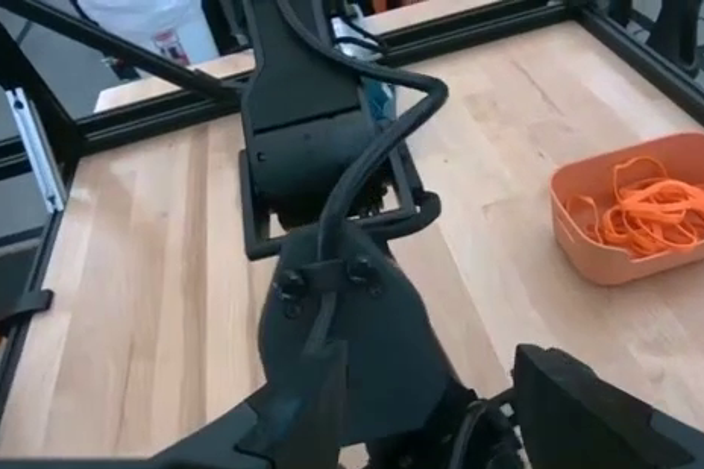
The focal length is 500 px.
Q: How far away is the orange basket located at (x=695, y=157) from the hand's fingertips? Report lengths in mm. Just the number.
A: 420
